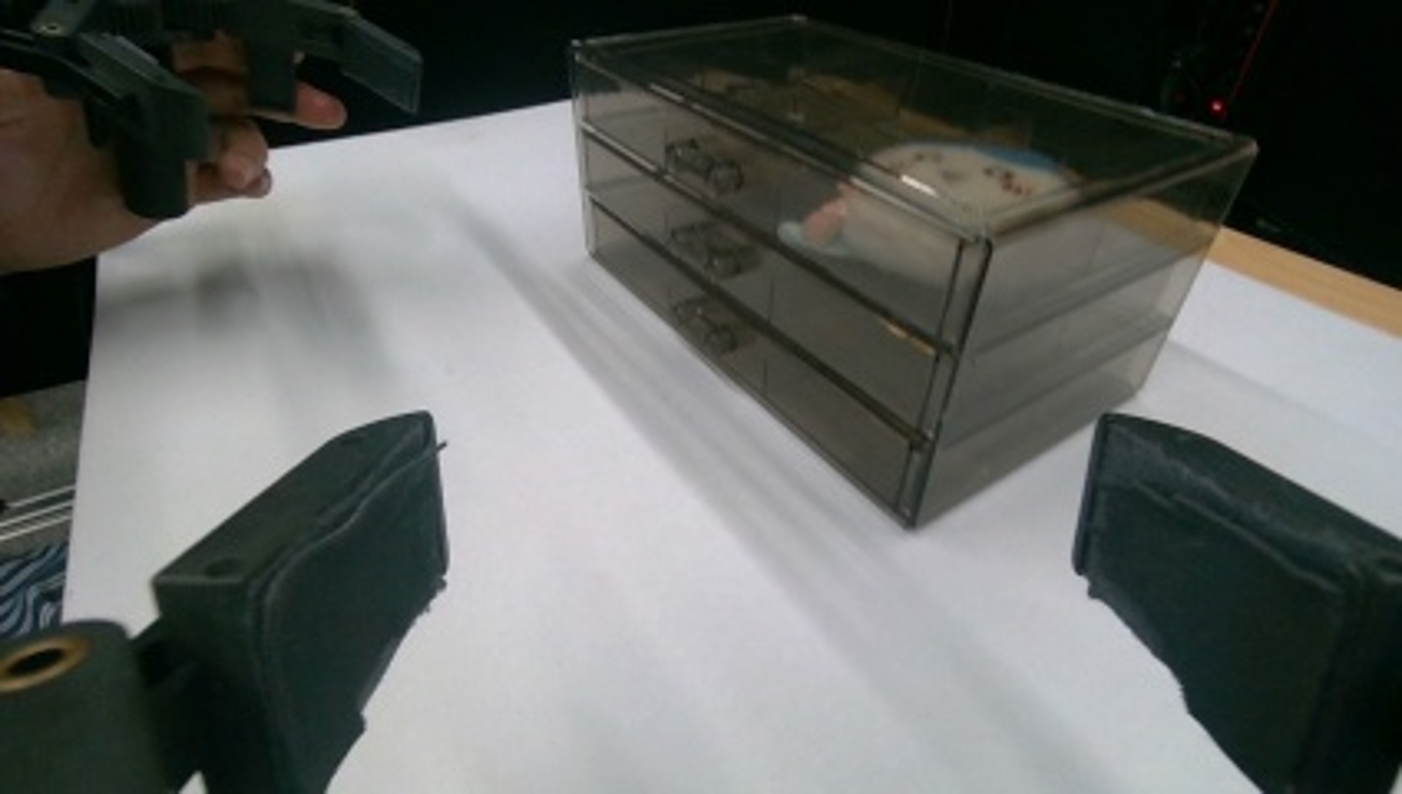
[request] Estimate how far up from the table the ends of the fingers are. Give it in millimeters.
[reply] 106 mm.
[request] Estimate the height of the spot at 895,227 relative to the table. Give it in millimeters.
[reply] 95 mm.
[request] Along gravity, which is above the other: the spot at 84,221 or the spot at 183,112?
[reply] The spot at 183,112.
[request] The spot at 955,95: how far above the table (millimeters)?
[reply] 89 mm.
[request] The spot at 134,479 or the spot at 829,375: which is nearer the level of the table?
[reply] The spot at 134,479.
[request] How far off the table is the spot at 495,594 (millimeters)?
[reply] 0 mm.
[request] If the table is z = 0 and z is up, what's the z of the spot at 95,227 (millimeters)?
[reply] 48 mm.
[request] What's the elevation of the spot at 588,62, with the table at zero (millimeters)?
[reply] 100 mm.
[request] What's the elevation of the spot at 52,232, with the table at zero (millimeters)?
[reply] 52 mm.
